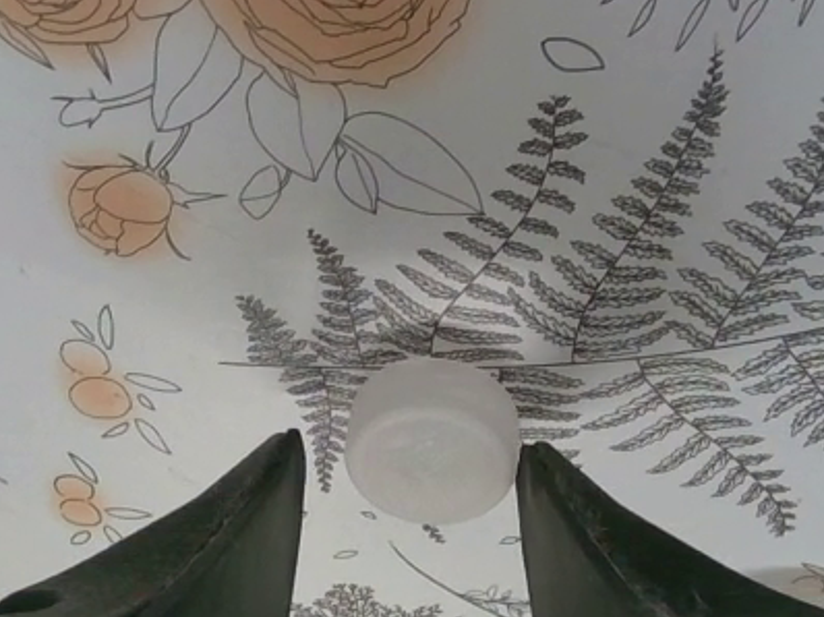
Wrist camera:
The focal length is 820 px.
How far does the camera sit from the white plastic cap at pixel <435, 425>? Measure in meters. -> 0.136
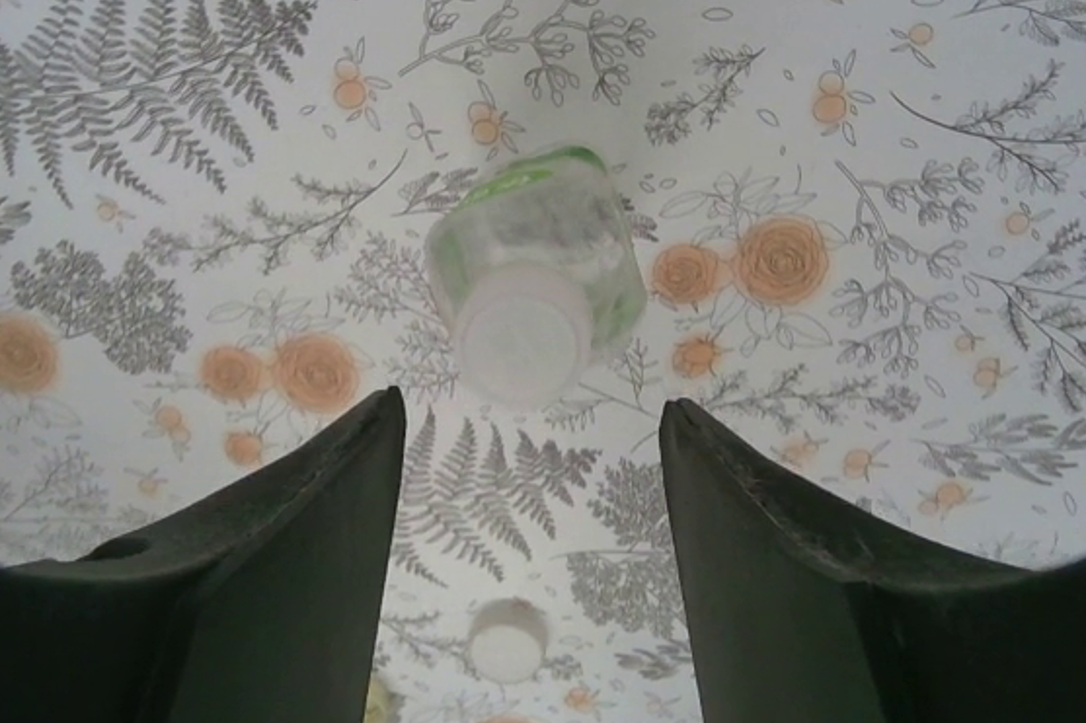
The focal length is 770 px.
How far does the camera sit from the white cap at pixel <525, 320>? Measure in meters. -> 0.173
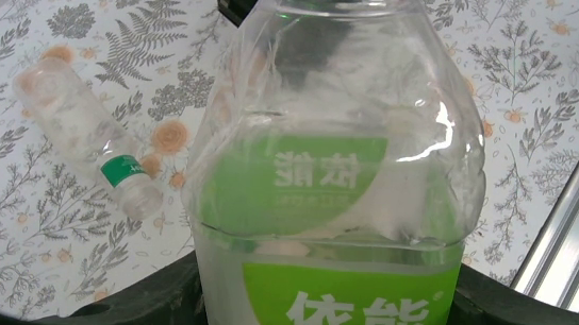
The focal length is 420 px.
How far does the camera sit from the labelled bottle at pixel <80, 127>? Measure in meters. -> 0.436
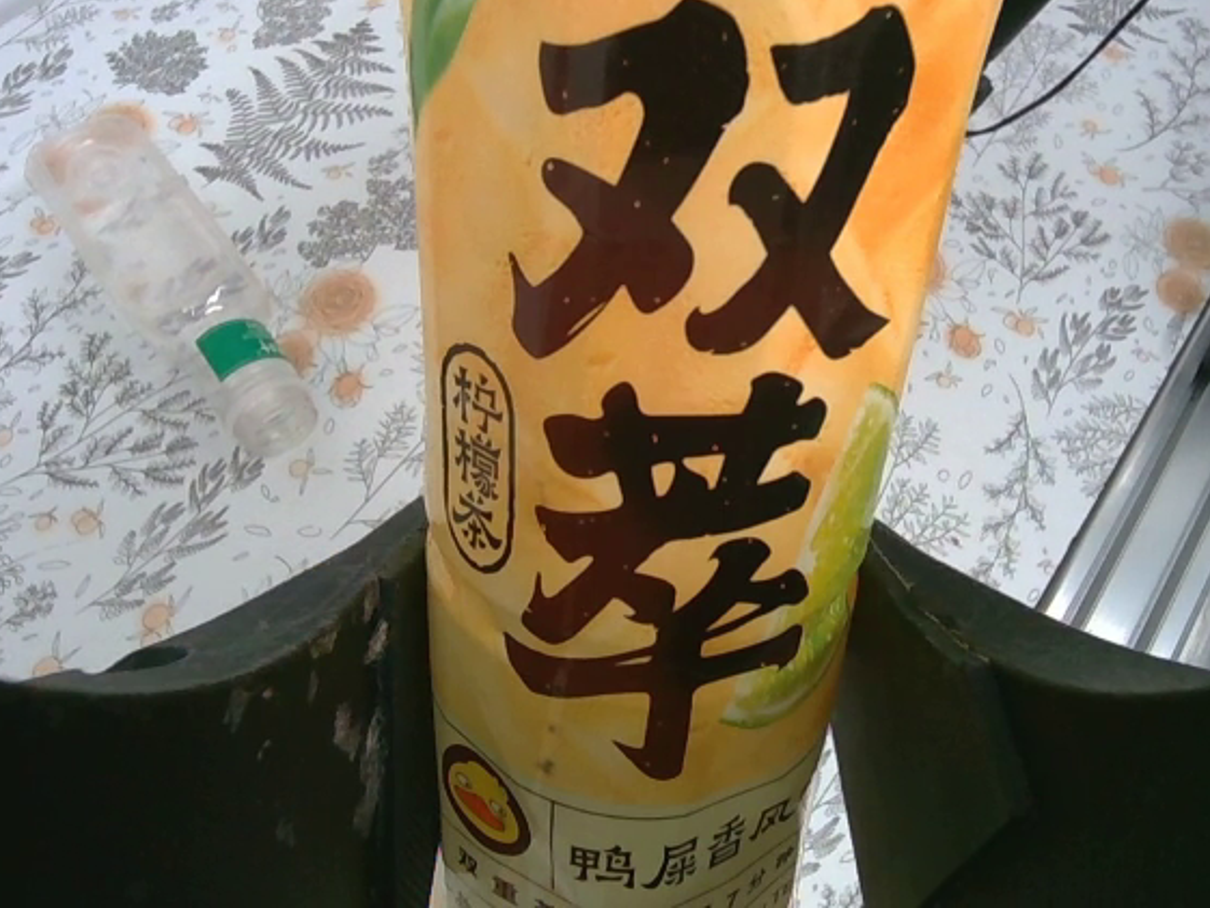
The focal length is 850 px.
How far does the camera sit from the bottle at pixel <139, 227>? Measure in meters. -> 0.464
